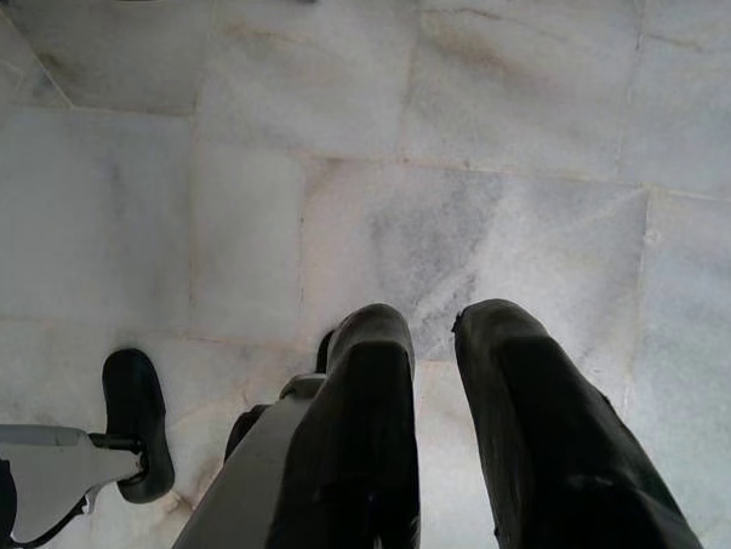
Is pixel (119, 508) more distant from the camera than 850 mm?
No
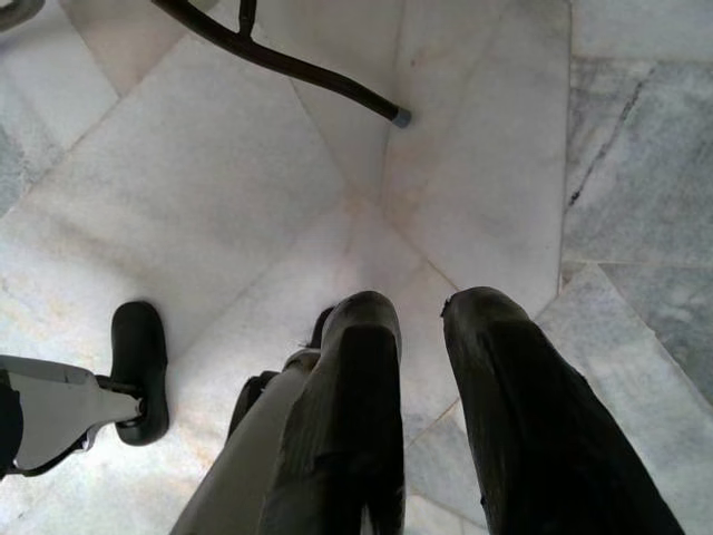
Is the tiled floor at (222, 200) more distant from the camera than 410 mm?
Yes
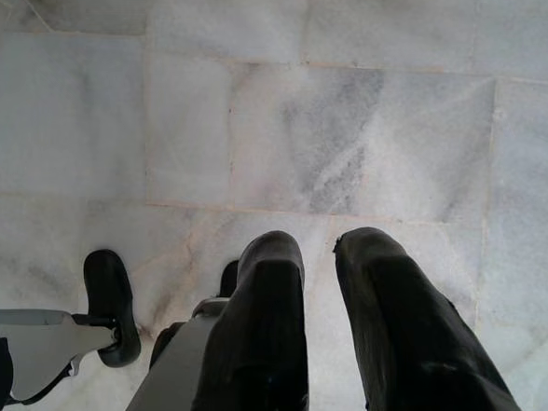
Is the floor at (340, 118) more distant from the camera than 300 mm?
Yes
